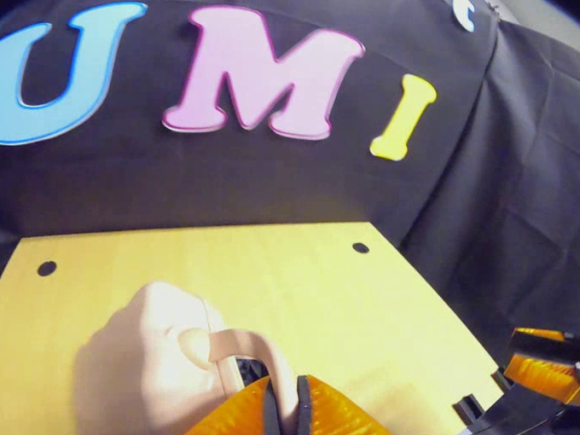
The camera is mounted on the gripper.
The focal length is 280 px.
Question: how far the surface at 511,225 from the surface at 277,196
No need to be exact. Say it as you would aloud.
Answer: Twenty-seven inches

Question: how far the surface at 492,266 from the surface at 437,215
No need to be exact. Say it as you would aloud.
Answer: Twelve inches

Question: how far the surface at 319,323 from the surface at 281,162
No need to be exact. Say it as you would aloud.
Answer: Fourteen inches

Question: How far away does the surface at 492,266 sit from the point where this was shot? No need to be exact. Say it as you would aloud.
Answer: Twenty-seven inches

Question: Looking at this photo, would you say the surface at 511,225 is nearer to the camera than the surface at 292,48? Return a boolean.
Answer: False

Question: please estimate depth for the surface at 277,196
No need to be exact. Say it as you would aloud.
Answer: Twenty-four inches

